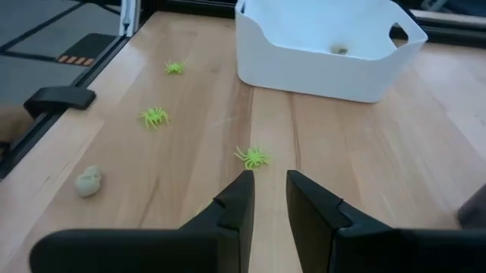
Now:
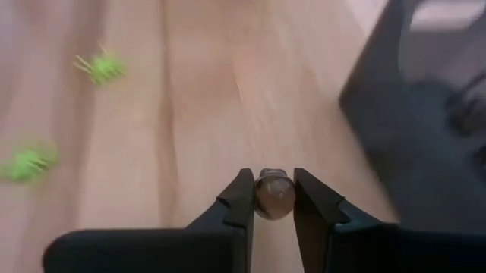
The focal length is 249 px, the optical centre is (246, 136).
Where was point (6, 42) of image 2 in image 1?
[188, 126]
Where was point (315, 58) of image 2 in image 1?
[426, 168]
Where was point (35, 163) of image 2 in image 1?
hidden
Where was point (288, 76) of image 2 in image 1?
[402, 182]
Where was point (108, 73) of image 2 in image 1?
[256, 162]
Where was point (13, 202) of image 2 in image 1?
hidden
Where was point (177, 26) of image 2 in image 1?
[304, 125]
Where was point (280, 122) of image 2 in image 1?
hidden
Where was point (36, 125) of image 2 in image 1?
[207, 194]
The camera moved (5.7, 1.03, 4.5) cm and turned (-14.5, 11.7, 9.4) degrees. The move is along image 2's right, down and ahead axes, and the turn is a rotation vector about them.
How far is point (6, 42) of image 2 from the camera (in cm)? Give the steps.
Same point in image 1: (188, 126)
Lens distortion: small
Without the rotation = (188, 126) rotated by (14.5, -11.7, -9.4) degrees = (121, 73)
Disparity in x = 121 - 6 = 115 px
Pixels from centre = 121 - 246 = -125 px
Depth = (focal length * move right - pixels from centre * move ahead) / disparity = (249 * 5.7 - (-125) * 4.5) / 115 = (1419.3 - (-562.5)) / 115 = 1981.8 / 115 = 17.2 cm
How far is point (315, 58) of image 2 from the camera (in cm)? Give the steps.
Same point in image 1: (426, 168)
Lens distortion: small
Without the rotation = (426, 168) rotated by (14.5, -11.7, -9.4) degrees = (357, 82)
Disparity in x = 357 - 315 = 42 px
Pixels from centre = 357 - 246 = 111 px
Depth = (focal length * move right - pixels from centre * move ahead) / disparity = (249 * 5.7 - 111 * 4.5) / 42 = (1419.3 - 499.5) / 42 = 919.8 / 42 = 21.9 cm
